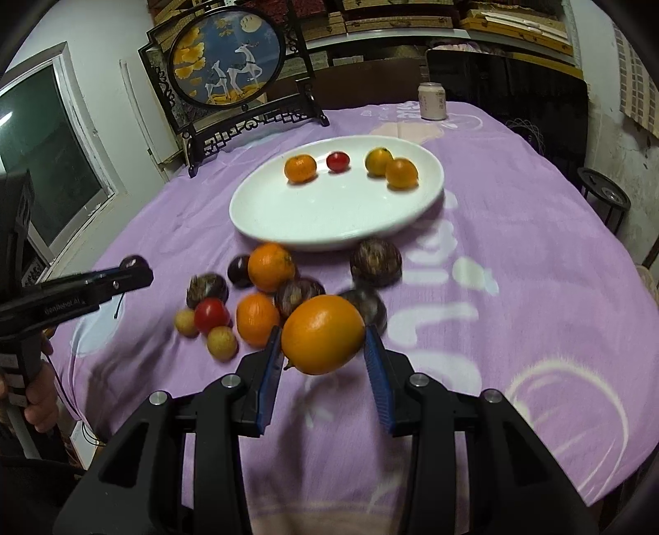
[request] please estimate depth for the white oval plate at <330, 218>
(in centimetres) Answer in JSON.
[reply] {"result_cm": 26.6}
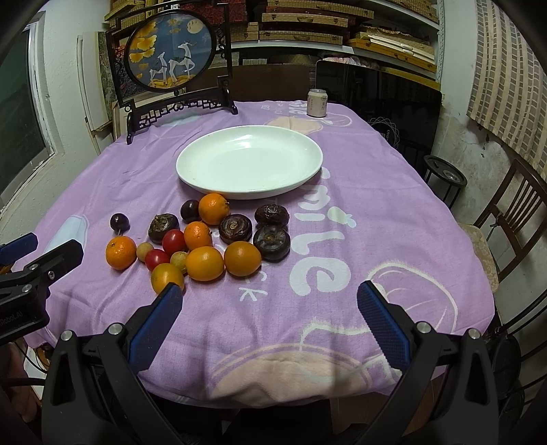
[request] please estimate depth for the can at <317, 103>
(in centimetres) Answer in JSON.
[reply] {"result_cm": 57.1}
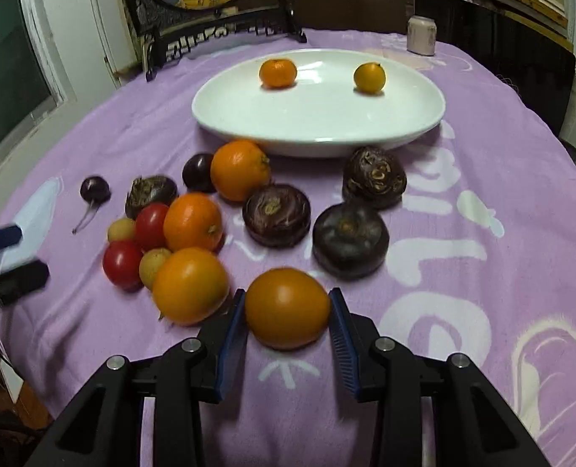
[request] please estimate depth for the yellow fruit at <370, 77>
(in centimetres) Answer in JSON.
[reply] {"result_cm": 23.0}
